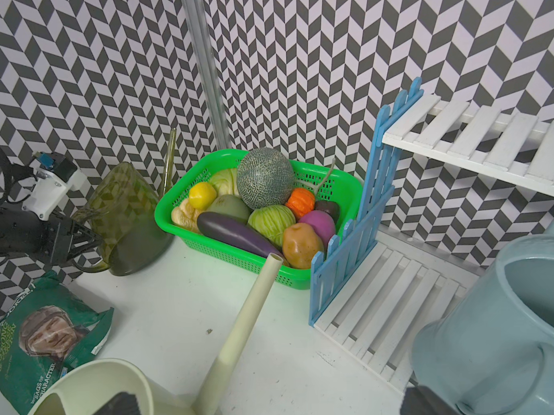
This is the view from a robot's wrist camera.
(1) which way to nudge the arm for the pale blue plastic watering can, left or right
Solution: right
(2) What distance is the pale blue plastic watering can from the camera at in m?
Solution: 0.213 m
